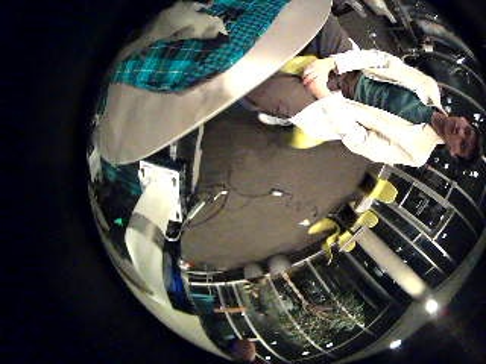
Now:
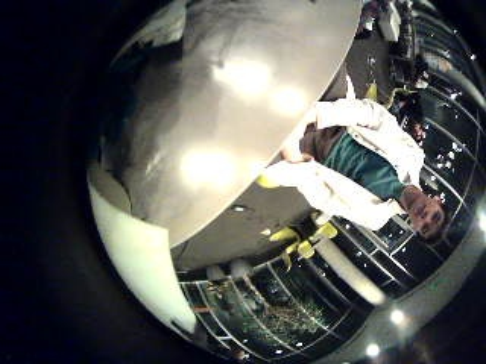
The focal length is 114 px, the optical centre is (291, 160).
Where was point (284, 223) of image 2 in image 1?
[323, 213]
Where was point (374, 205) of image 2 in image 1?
[410, 130]
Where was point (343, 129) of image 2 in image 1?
[360, 73]
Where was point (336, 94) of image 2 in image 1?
[344, 48]
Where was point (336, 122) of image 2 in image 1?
[352, 68]
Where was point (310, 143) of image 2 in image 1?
[336, 87]
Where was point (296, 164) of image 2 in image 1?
[328, 98]
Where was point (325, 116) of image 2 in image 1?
[342, 64]
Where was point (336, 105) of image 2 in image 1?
[347, 53]
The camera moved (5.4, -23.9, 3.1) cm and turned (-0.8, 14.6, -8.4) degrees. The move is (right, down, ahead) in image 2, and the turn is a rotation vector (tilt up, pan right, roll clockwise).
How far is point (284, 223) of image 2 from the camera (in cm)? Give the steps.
Match in image 1: (323, 213)
Lens distortion: too large to triangulate
Estimated depth ~ 216.0 cm
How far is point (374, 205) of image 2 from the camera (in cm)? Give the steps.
Match in image 1: (410, 130)
Lens distortion: too large to triangulate
Estimated depth ~ 35.8 cm
